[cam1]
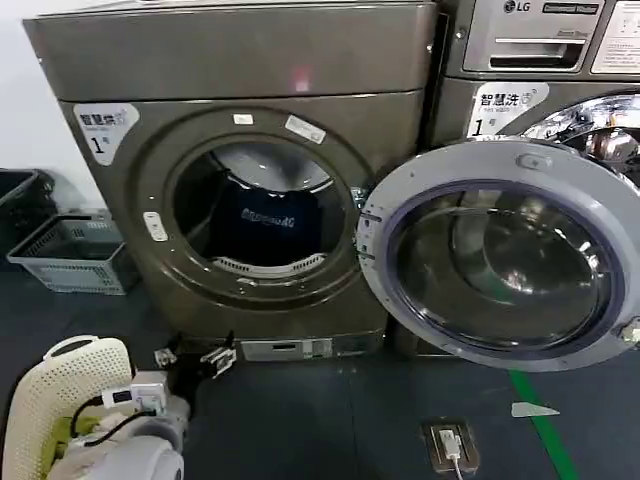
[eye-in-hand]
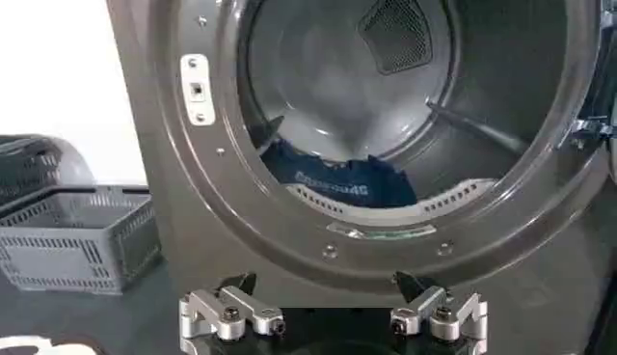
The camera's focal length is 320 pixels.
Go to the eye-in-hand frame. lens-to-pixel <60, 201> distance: 78 centimetres
